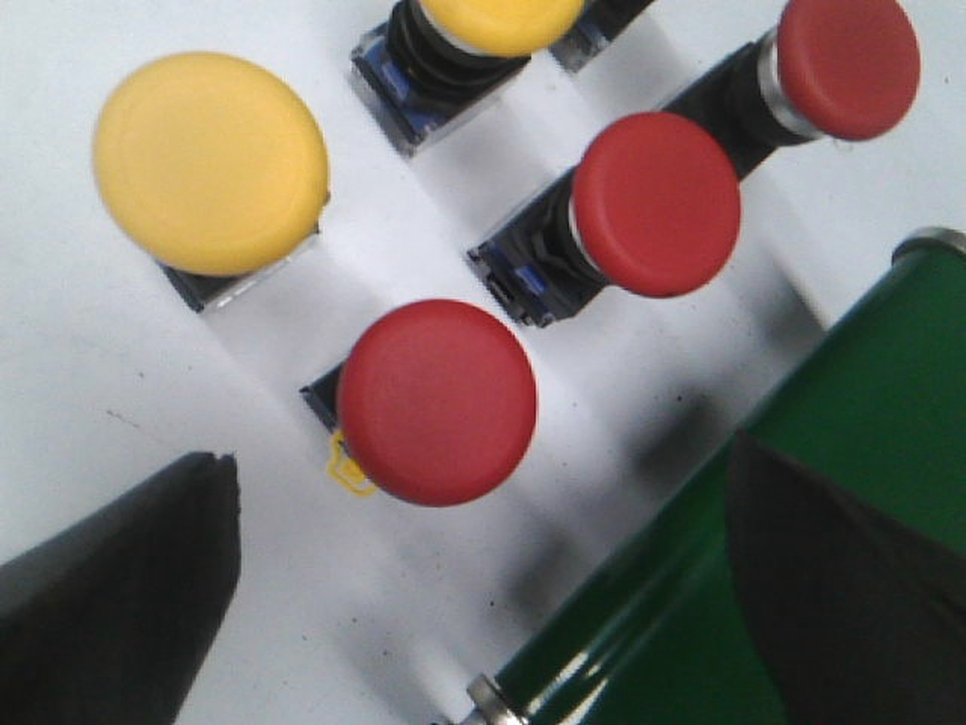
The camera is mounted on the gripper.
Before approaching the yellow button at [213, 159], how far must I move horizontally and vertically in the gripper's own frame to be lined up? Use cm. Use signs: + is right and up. -4.5, 5.5
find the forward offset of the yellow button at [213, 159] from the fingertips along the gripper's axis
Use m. 0.033
